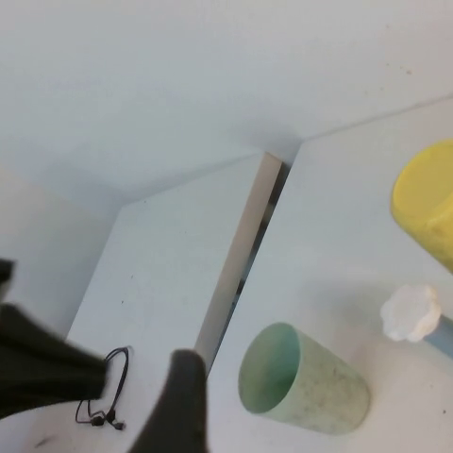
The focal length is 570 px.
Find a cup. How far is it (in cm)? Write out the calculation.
Location: (294, 382)
Edges: (293, 423), (317, 344)
Size in pixels = sqrt((317 - 293)^2 + (423 - 344)^2) = 83 px
True size ≈ 6.6 cm
Distance from the camera = focal length * true size / size in pixels = 570 * 6.6 / 83 = 45.3 cm
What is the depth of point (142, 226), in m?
1.229
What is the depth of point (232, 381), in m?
0.685
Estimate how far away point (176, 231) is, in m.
1.060
